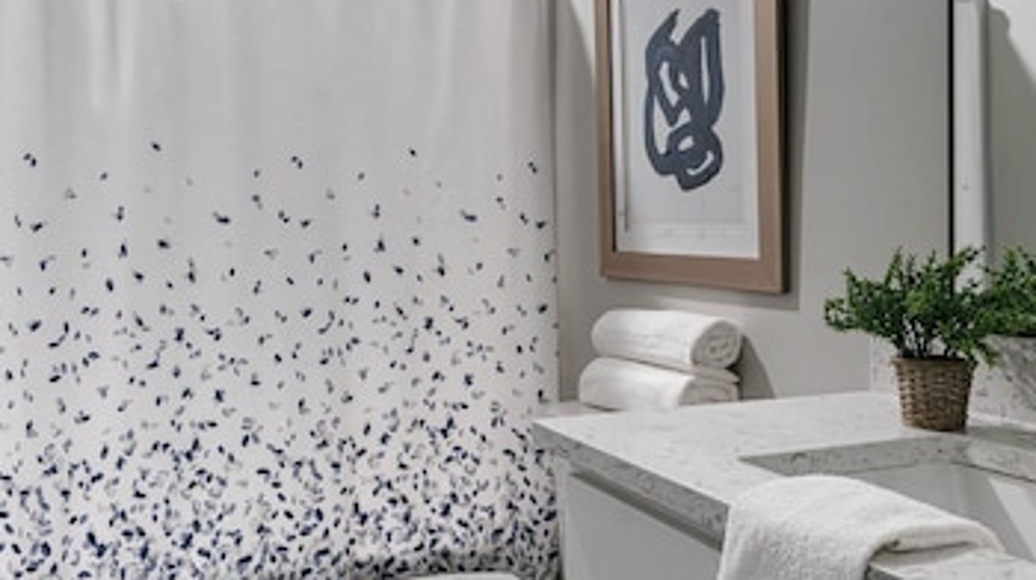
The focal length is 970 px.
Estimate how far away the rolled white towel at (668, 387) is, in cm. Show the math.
Edges: (578, 382), (739, 393)
Physical size ≈ 30.7 cm
Size in the image = √((739 − 578)² + (393 − 382)²) = 161 px
Depth = focal length × physical size ÷ size in the image = 970 × 30.7 ÷ 161 = 185.0 cm
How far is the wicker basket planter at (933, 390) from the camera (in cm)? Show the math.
Edges: (896, 392), (971, 392)
Physical size ≈ 9.2 cm
Size in the image = 971 − 896 = 75 px
Depth = focal length × physical size ÷ size in the image = 970 × 9.2 ÷ 75 = 119.0 cm
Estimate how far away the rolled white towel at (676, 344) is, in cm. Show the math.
Edges: (591, 328), (741, 348)
Physical size ≈ 28.6 cm
Size in the image = √((741 − 591)² + (348 − 328)²) = 151 px
Depth = focal length × physical size ÷ size in the image = 970 × 28.6 ÷ 151 = 183.7 cm
